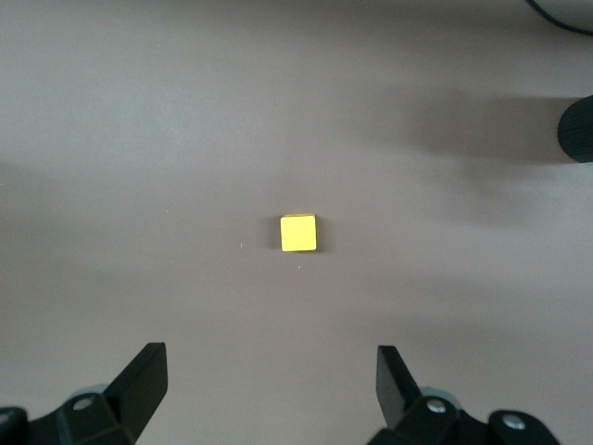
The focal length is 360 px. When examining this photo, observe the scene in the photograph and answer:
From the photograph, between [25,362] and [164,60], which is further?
[25,362]

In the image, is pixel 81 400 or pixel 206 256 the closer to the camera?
pixel 81 400

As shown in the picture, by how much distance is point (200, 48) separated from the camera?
1.766 ft

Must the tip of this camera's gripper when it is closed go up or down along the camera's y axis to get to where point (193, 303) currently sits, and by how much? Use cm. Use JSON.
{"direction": "down", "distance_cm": 7.1}

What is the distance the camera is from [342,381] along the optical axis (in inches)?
23.25

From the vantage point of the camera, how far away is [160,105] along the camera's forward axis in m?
0.551

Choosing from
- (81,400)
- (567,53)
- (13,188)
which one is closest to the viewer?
(81,400)

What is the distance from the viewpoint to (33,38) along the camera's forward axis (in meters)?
0.548

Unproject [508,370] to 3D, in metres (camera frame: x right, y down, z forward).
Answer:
(0.338, 0.237, 0.574)

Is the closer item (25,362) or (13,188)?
(13,188)

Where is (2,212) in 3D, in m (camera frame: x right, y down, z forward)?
(-0.488, -0.018, 0.584)

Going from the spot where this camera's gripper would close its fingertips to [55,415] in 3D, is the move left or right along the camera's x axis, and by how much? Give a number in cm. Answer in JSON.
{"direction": "left", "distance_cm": 6.2}

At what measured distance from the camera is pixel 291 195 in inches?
21.98

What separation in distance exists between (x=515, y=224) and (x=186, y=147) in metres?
0.521

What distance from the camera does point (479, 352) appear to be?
57.3 centimetres

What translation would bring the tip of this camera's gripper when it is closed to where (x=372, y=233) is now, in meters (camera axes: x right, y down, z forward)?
(0.125, -0.045, 0.395)

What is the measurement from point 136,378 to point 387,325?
507 millimetres

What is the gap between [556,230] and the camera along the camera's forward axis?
1.785 ft

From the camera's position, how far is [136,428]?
0.393 ft

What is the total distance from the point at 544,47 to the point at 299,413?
2.228 ft

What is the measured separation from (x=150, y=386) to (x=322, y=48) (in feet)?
1.697

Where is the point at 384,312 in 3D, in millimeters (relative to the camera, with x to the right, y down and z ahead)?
(138, 142, 573)

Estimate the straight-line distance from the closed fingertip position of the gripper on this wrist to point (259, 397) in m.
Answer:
0.498

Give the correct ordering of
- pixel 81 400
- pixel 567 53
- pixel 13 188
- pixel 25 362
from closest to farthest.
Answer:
pixel 81 400 → pixel 567 53 → pixel 13 188 → pixel 25 362

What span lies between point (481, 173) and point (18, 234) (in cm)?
74.8

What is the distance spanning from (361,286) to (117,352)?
42.8cm

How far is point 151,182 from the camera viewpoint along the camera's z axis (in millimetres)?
566
